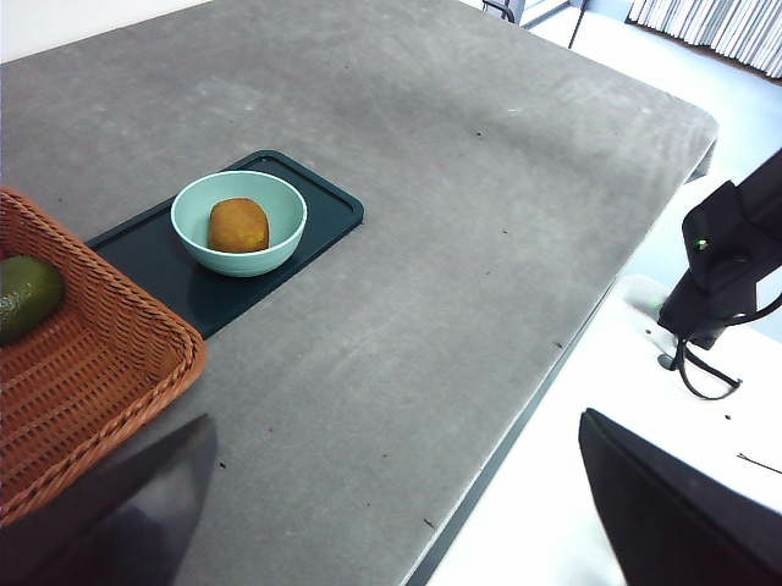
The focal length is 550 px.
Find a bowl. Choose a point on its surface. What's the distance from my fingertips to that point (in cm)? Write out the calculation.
Where the fingertips would meet: at (404, 426), depth ≈ 12.3 cm
Bowl: at (196, 220), depth ≈ 53.7 cm
Ahead = object depth − fingertip depth = 53.7 − 12.3 = 41.4 cm
Right of the fingertips ≈ -19.8 cm
Down from the fingertips ≈ -10.1 cm
Distance = √(ahead² + right² + down²) = √(41.4² + (-19.8)² + (-10.1)²) = 47.0 cm
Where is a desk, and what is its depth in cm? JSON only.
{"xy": [466, 182], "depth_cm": 69.1}
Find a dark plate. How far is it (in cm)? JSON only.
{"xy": [320, 204], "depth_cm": 62.5}
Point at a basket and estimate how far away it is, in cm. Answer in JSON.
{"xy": [110, 355], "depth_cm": 45.1}
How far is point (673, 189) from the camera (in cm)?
74.1
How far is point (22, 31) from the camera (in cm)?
72.4
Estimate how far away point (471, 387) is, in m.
0.489
